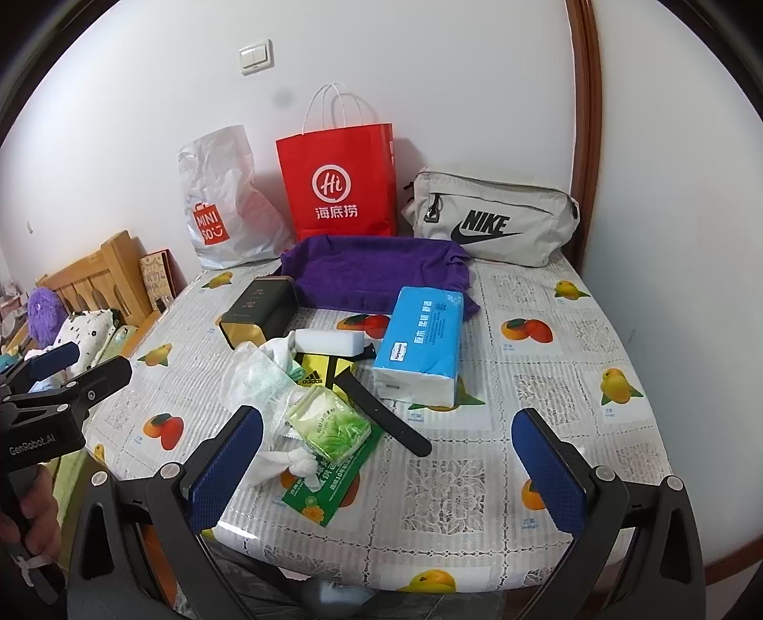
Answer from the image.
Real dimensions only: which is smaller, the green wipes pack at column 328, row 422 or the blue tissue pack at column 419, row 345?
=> The green wipes pack
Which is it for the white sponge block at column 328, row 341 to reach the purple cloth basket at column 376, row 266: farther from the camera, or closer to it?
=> Farther
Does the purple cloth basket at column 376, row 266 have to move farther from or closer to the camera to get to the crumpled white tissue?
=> Closer
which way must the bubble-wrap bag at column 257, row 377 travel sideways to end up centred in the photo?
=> Right
